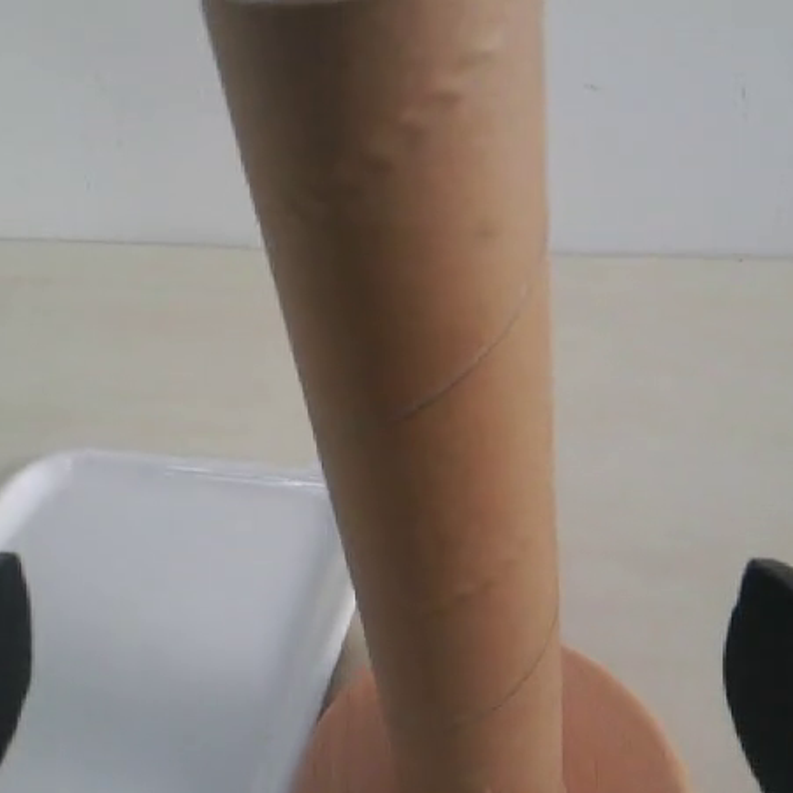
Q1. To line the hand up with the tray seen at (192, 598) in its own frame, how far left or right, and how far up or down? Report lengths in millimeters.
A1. Left by 84 mm, down by 147 mm.

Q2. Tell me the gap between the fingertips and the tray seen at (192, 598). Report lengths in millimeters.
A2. 279 mm.

